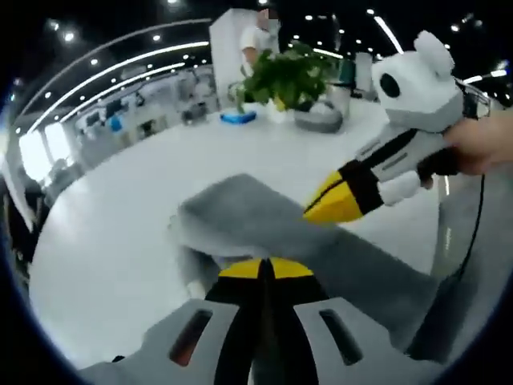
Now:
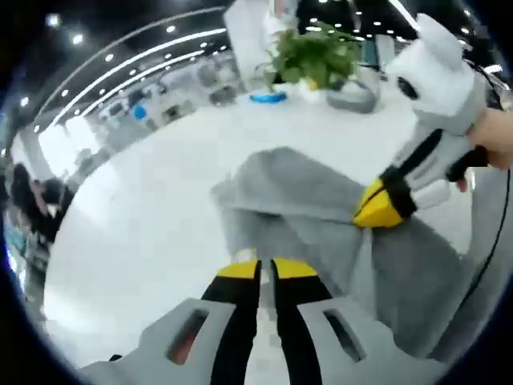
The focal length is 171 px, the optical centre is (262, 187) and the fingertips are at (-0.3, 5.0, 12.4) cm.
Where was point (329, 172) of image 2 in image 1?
[281, 201]
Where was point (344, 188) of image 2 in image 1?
[293, 215]
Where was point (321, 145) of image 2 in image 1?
[279, 169]
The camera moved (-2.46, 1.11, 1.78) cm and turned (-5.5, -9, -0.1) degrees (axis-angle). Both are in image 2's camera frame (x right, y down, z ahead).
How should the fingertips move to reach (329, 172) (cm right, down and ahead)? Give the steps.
In image 1: (281, 201)
Lens distortion: too large to triangulate
Estimated depth ~ 22.8 cm
Right of the camera ~ 9.4 cm
Down from the camera ~ -2.0 cm
From the fingertips = (right, down, depth) - fingertips = (9.4, -2.0, 22.8) - (-0.3, 5.0, 12.4) = (9.7, -7.0, 10.4) cm
Would the fingertips close on that exact spot? no
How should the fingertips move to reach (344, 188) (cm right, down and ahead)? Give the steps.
In image 1: (293, 215)
Lens distortion: too large to triangulate
Estimated depth ~ 20.1 cm
Right of the camera ~ 10.5 cm
Down from the camera ~ 0.2 cm
From the fingertips = (right, down, depth) - fingertips = (10.5, 0.2, 20.1) - (-0.3, 5.0, 12.4) = (10.8, -4.8, 7.7) cm
Would the fingertips close on that exact spot? no
